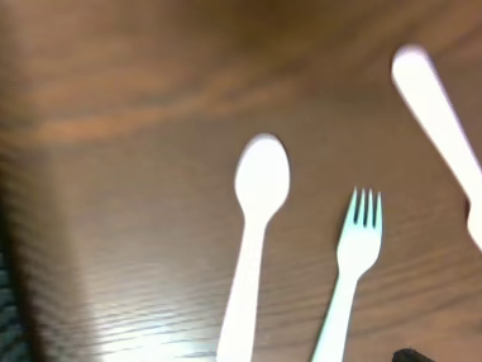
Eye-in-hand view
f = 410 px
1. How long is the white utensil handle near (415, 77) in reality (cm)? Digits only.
11
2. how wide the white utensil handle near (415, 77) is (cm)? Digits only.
2
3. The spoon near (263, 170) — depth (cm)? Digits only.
27
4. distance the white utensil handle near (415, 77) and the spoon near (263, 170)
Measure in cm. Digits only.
11
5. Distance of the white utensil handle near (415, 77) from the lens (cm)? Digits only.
26
